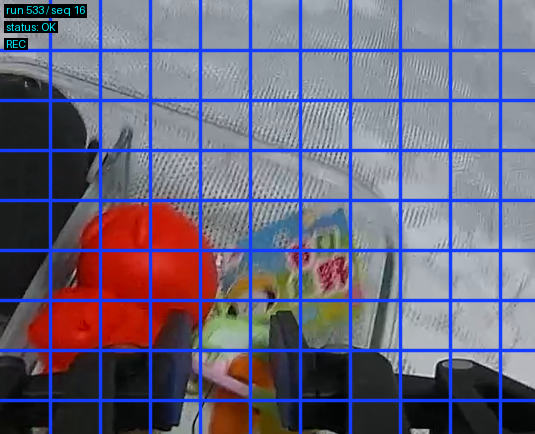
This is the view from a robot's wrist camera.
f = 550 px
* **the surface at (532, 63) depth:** 40.8 cm.
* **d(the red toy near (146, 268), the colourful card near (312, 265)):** 5.3 cm.
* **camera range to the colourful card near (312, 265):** 17.7 cm.
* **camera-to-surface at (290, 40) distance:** 33.6 cm.
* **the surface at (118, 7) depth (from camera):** 31.6 cm.
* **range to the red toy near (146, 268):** 16.3 cm.
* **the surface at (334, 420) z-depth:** 9.6 cm.
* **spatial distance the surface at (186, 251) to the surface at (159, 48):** 17.6 cm.
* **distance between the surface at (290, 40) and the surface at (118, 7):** 11.0 cm.
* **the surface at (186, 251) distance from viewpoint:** 16.9 cm.
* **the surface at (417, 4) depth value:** 41.2 cm.
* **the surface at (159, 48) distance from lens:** 30.2 cm.
